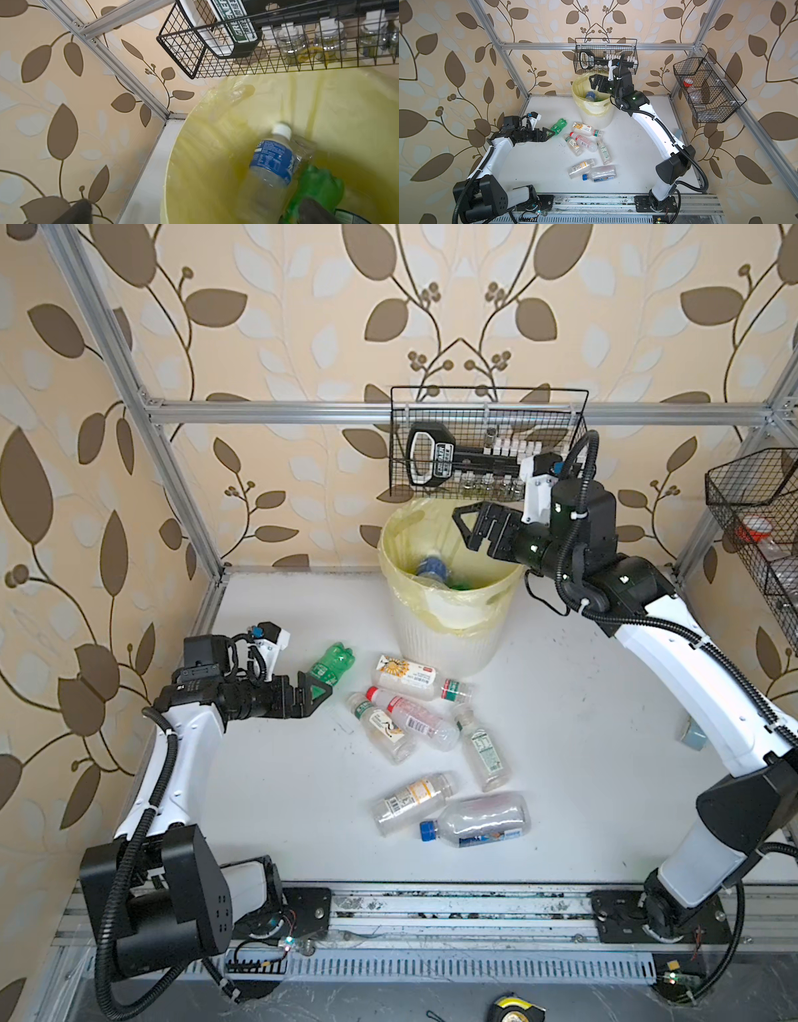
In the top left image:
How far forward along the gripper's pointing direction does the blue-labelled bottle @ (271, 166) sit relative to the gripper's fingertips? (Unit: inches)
8
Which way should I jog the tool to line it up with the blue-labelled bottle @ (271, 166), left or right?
right
